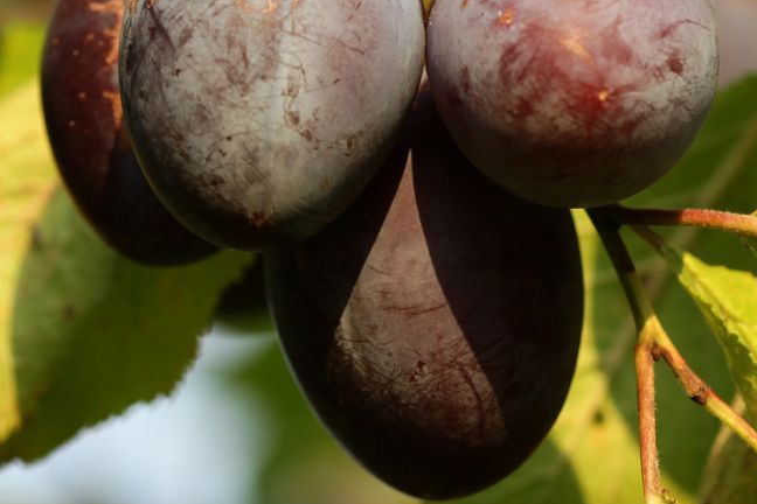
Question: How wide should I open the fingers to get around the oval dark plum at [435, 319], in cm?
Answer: 3.4 cm

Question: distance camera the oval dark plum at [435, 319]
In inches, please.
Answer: 9.5 in

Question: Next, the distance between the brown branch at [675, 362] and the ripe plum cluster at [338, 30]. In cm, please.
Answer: 5.6 cm

